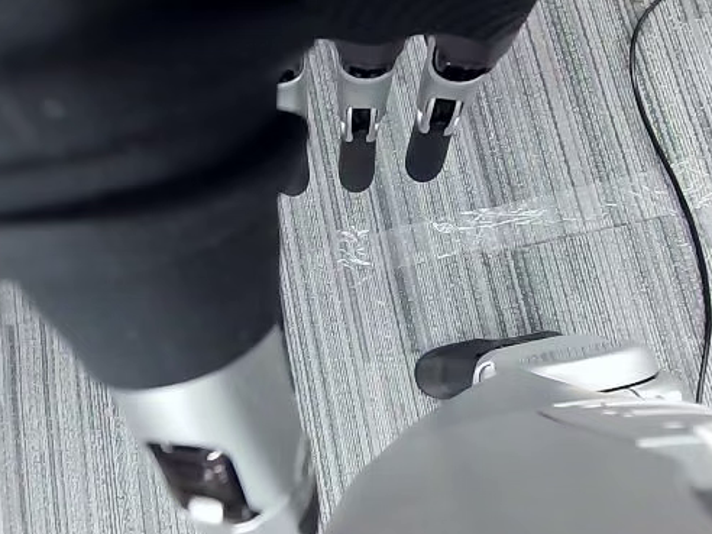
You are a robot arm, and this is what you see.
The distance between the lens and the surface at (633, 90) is 59 cm.
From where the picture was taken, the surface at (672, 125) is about 58 cm away.
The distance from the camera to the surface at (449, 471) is 11 cm.
